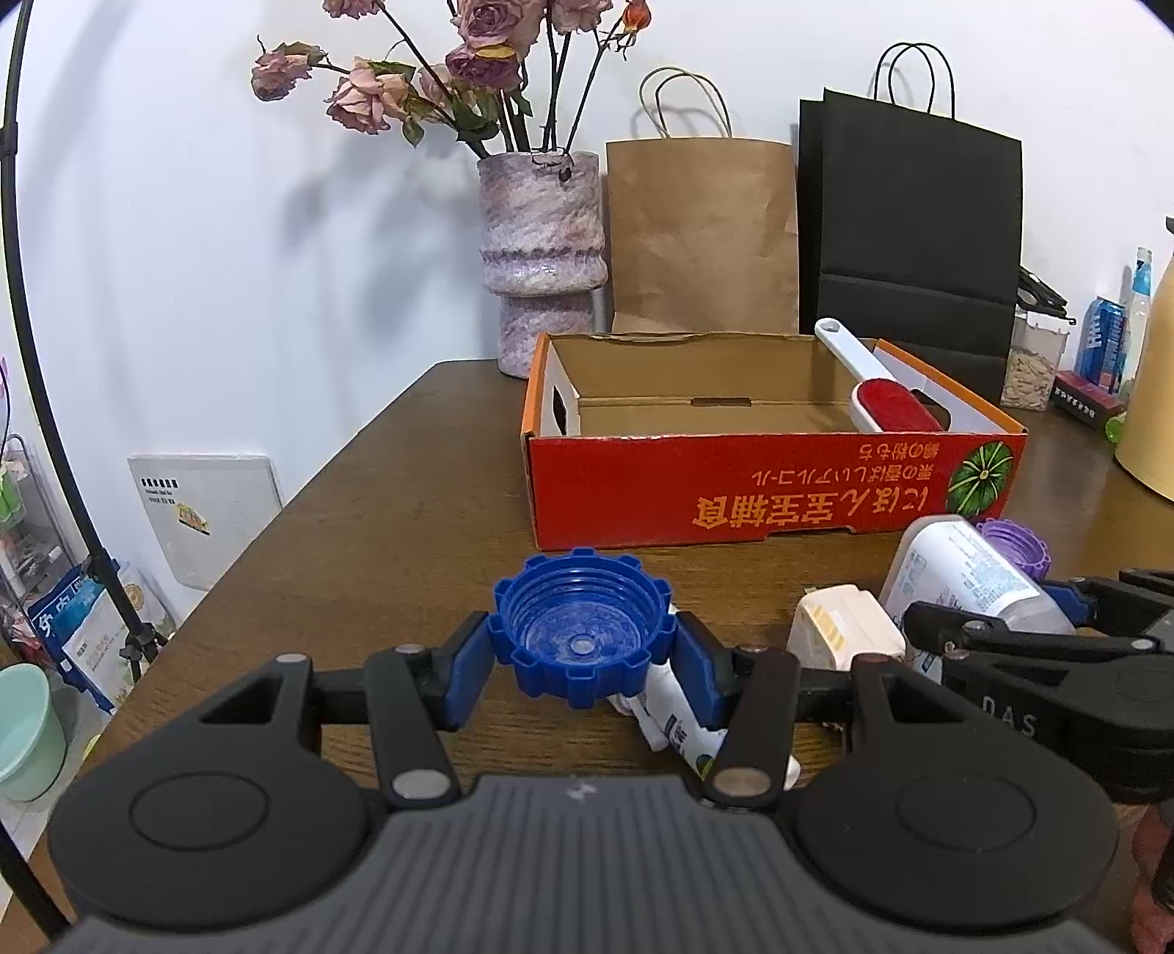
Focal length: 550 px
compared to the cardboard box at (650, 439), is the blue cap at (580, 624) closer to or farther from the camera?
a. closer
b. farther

a.

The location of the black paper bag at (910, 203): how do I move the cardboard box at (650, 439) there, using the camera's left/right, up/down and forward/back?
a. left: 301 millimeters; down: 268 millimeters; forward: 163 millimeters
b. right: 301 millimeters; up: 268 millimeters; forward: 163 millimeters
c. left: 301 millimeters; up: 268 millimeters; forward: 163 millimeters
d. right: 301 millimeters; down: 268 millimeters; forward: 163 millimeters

b.

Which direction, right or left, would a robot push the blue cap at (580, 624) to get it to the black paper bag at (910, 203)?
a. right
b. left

a.

